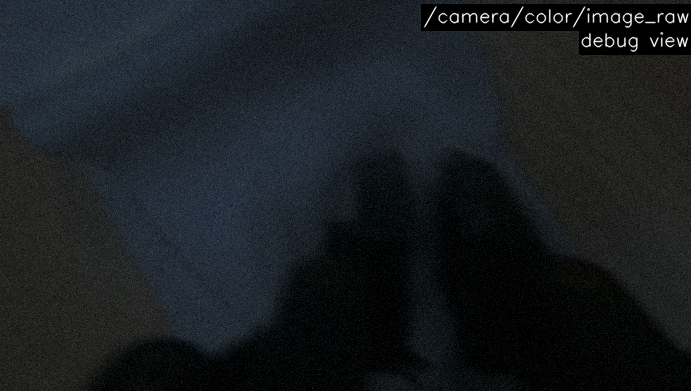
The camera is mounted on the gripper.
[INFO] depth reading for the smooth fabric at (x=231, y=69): 105 mm
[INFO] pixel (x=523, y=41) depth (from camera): 124 mm
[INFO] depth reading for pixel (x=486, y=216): 79 mm
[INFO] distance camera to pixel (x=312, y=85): 110 mm
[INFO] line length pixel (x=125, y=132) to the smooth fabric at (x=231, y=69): 24 mm
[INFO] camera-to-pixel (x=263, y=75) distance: 108 mm
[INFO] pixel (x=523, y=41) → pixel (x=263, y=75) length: 66 mm
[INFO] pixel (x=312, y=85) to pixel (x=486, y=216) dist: 51 mm
